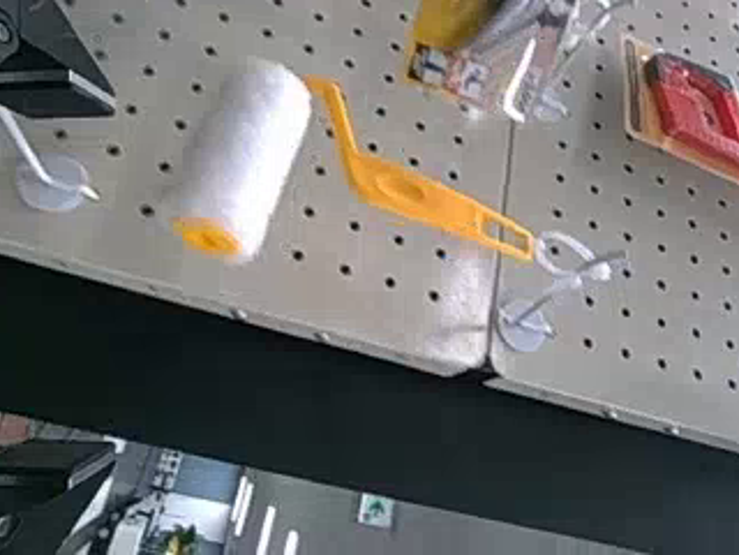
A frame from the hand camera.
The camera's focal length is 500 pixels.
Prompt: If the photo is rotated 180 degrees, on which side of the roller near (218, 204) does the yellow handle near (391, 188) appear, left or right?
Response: left

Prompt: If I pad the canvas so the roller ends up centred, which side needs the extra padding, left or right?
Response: left

